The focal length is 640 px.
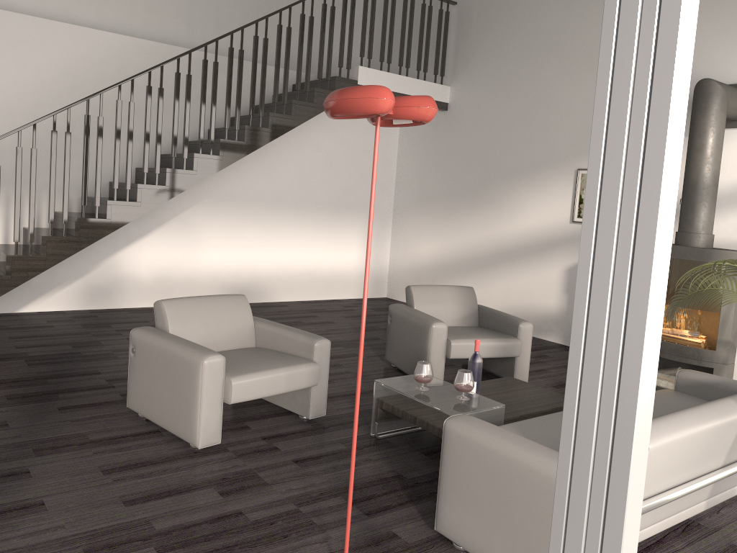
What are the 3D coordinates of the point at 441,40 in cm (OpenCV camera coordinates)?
(99, -285, 862)

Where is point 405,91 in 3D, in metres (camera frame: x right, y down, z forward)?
(0.47, -2.01, 8.04)

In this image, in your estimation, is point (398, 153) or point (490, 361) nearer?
point (490, 361)

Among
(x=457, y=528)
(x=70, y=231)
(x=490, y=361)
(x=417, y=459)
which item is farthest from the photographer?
(x=70, y=231)

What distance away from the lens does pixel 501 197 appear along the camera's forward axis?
7748 millimetres

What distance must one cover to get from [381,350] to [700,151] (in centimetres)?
326

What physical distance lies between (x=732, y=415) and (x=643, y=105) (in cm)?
189

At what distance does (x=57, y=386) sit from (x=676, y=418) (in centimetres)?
385

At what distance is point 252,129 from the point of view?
6842 mm

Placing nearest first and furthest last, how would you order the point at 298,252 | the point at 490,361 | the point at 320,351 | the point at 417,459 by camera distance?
the point at 417,459 < the point at 320,351 < the point at 490,361 < the point at 298,252

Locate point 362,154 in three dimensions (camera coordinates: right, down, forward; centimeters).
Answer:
(-9, -137, 897)

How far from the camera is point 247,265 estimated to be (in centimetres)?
809

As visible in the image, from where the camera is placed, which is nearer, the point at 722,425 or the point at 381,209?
the point at 722,425

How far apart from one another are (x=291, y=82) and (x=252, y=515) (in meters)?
6.32

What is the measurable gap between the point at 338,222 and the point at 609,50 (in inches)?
304

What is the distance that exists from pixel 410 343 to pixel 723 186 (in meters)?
3.17

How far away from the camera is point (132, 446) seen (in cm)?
346

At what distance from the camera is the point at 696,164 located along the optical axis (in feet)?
17.2

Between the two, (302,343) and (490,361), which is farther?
(490,361)

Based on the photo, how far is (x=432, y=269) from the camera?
8710mm

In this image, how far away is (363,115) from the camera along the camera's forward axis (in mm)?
2212

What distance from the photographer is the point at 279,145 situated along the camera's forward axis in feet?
26.8

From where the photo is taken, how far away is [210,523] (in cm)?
273
